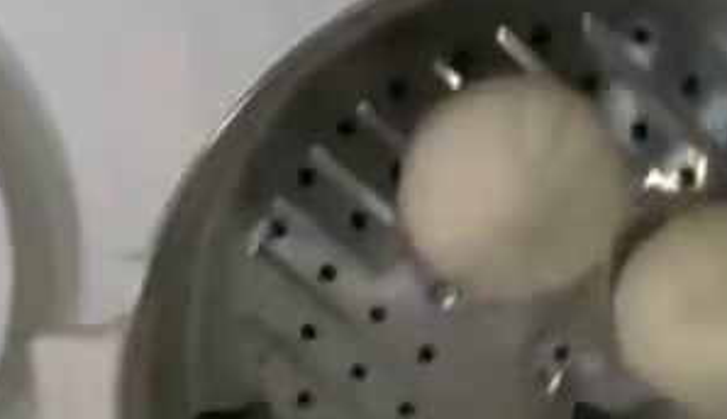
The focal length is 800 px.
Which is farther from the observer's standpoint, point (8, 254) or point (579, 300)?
point (8, 254)

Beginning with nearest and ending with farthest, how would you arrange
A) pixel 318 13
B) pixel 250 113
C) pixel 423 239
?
pixel 250 113
pixel 423 239
pixel 318 13

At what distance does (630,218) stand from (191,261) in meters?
0.16

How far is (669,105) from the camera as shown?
0.28 metres

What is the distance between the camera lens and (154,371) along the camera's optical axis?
0.839 feet

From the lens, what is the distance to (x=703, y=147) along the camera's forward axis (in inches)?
11.32

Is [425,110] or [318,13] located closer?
[425,110]

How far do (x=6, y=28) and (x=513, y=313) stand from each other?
30.7 cm

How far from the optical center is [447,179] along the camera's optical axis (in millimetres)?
253

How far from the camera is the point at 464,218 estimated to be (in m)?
0.25

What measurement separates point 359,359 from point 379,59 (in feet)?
0.38

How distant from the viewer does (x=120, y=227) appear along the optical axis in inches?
17.80

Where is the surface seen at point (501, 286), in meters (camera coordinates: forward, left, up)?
(0.260, -0.045, -0.025)

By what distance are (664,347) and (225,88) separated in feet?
0.87

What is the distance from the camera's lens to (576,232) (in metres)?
0.25

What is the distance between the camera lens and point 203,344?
310 millimetres

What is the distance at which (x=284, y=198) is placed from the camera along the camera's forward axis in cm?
29.6

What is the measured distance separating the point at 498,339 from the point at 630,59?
115 millimetres

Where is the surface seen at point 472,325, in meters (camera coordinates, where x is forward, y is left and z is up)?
(0.306, -0.042, -0.045)

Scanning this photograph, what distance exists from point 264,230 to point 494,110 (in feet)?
0.33

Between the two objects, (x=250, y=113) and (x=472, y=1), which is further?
(x=472, y=1)

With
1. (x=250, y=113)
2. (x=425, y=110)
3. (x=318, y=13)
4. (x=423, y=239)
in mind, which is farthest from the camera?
(x=318, y=13)

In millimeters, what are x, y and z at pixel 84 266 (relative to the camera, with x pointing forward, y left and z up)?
(458, 159, -33)
